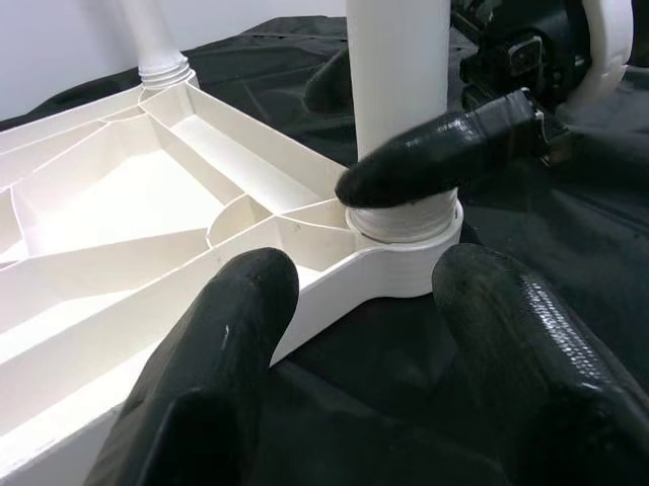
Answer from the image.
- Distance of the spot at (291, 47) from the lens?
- 540 mm
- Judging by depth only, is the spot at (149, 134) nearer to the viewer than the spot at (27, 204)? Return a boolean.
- False
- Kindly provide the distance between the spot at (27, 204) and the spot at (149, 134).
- 103 mm
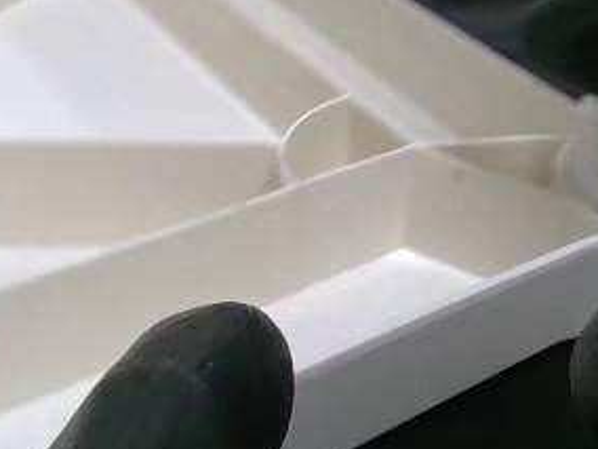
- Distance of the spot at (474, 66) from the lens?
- 240 mm
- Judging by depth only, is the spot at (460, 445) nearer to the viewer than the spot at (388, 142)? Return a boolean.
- True
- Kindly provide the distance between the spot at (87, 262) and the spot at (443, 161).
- 86 mm
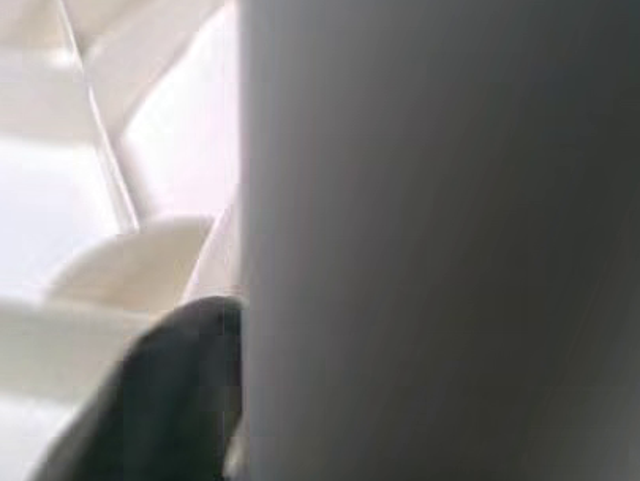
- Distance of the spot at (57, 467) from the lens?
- 60 mm
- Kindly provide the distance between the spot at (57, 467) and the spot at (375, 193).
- 40 mm
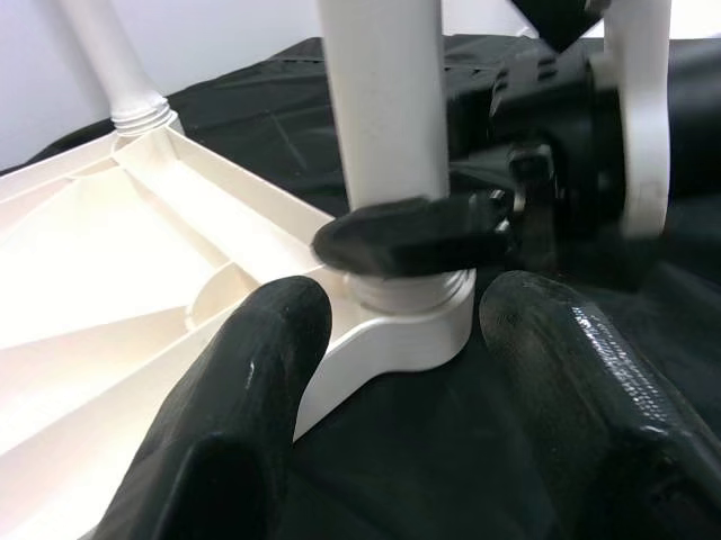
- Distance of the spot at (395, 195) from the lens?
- 153 mm
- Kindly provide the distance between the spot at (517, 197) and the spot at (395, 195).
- 39 mm
